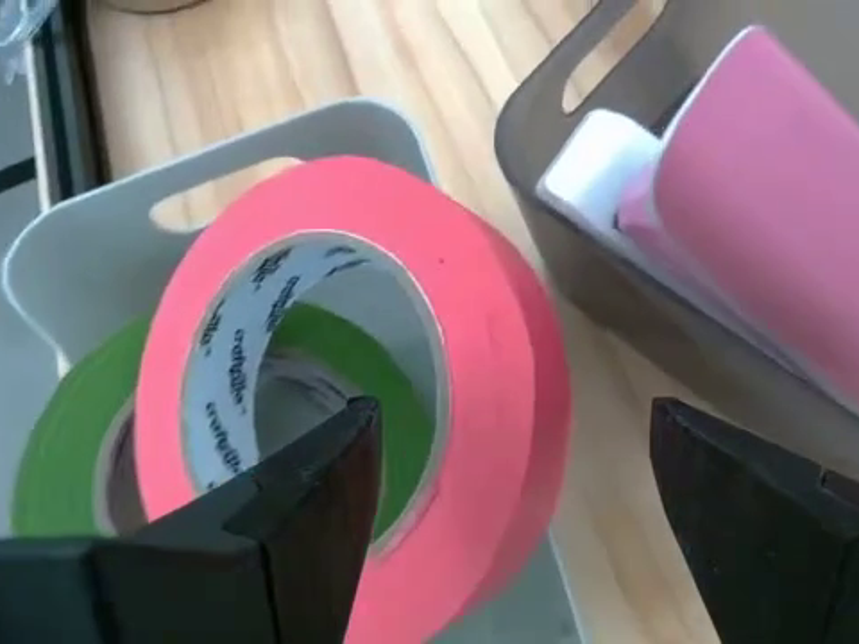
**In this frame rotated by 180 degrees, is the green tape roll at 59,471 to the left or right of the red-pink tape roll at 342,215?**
right

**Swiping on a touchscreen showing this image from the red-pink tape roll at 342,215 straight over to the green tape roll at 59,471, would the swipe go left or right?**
left

